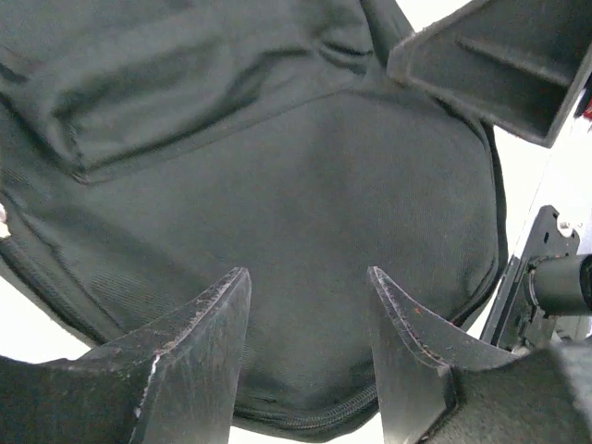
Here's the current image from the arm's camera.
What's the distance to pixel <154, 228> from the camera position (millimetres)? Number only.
209
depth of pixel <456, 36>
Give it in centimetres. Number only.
15.5
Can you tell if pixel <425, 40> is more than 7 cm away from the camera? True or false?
true
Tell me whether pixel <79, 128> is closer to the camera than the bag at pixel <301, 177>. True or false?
true
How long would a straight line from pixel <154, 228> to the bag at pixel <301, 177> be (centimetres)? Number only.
9.7
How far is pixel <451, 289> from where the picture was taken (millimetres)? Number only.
293
